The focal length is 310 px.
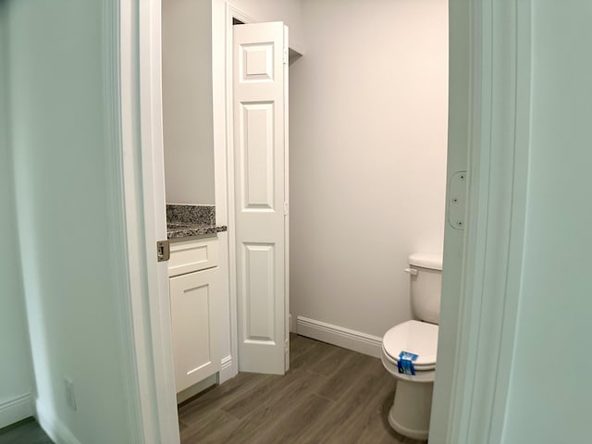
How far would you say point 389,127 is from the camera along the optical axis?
2.02 metres

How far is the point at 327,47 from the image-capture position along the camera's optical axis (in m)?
2.21

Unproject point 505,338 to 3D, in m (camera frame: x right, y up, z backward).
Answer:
(0.28, -0.16, -0.42)

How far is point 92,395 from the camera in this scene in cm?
114

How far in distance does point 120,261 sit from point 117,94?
0.46m

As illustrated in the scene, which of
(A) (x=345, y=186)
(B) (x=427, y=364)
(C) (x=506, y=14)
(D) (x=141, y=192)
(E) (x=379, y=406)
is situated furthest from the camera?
(A) (x=345, y=186)

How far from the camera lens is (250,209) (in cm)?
193

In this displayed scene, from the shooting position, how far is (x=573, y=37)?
0.36 metres

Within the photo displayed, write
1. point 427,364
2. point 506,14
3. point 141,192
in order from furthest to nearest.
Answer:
point 427,364 > point 141,192 > point 506,14

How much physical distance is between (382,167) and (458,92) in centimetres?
162

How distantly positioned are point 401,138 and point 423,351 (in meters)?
1.25

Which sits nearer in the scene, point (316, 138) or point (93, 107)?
point (93, 107)

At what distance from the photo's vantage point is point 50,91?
45.7 inches

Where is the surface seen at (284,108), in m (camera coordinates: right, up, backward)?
(-0.07, 0.68, -1.87)

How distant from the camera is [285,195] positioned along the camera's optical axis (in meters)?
1.92

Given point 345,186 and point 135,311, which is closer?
point 135,311

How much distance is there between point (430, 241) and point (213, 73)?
161 cm

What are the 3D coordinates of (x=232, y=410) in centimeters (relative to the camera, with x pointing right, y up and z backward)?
(-33, -99, -164)

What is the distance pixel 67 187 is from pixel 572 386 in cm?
141

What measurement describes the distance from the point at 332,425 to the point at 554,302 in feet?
4.74

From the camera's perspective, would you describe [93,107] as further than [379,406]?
No

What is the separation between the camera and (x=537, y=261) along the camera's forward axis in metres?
0.40

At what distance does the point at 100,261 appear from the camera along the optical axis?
39.4 inches
